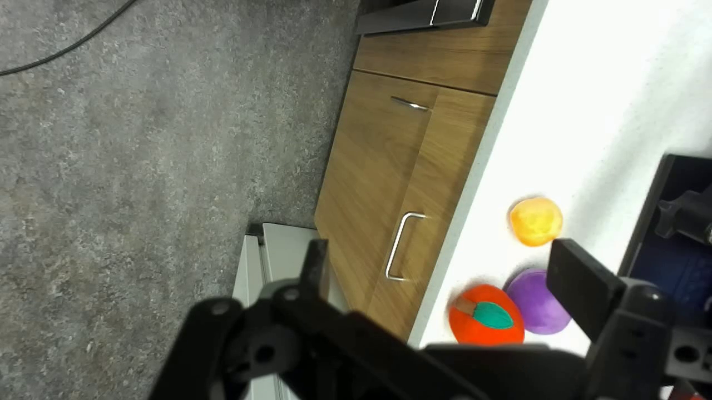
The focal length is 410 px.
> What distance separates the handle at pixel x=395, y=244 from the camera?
The handle at pixel x=395, y=244 has a depth from the camera of 57.2 cm.
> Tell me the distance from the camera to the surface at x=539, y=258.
The image puts the surface at x=539, y=258 at a depth of 49.9 cm.
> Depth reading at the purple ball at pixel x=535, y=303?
The purple ball at pixel x=535, y=303 sits 45.9 cm from the camera.
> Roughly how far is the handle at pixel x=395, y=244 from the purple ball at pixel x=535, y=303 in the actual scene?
The Euclidean distance from the handle at pixel x=395, y=244 to the purple ball at pixel x=535, y=303 measures 19.3 cm.
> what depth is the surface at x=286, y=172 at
Along the camera's viewing axis, the surface at x=286, y=172 is 126.5 cm out.
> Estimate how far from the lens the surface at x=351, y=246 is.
The distance between the lens and the surface at x=351, y=246 is 84.4 cm.
